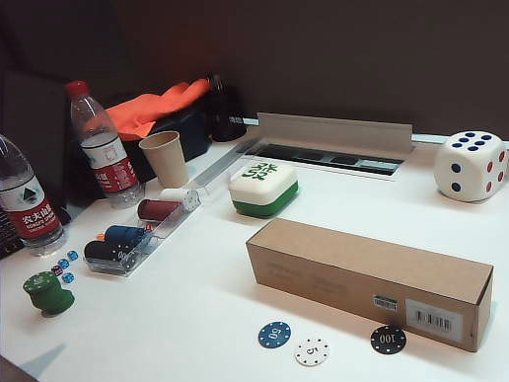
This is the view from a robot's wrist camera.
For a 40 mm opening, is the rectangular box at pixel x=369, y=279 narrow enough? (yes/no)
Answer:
no
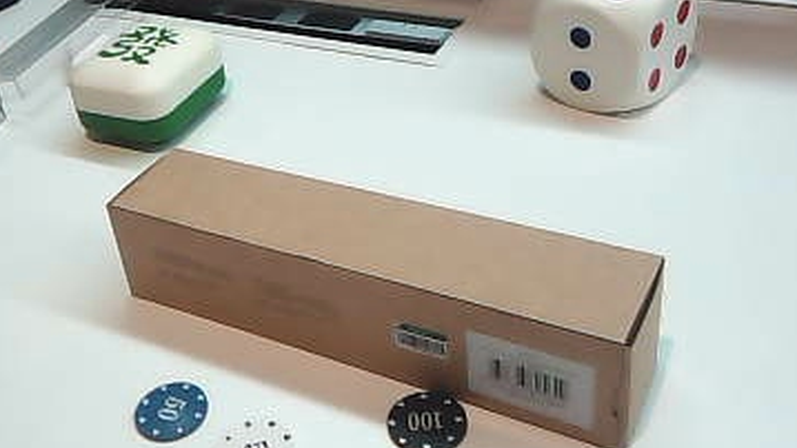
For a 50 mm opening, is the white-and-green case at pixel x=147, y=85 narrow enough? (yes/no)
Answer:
no
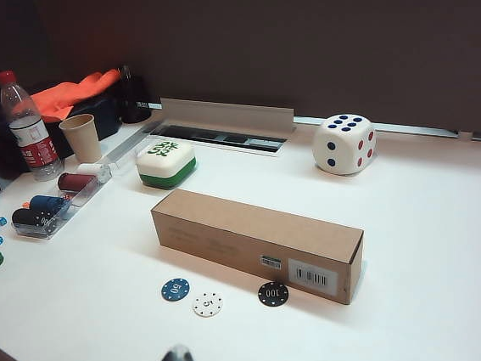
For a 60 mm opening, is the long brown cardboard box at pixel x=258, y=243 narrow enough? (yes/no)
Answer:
no
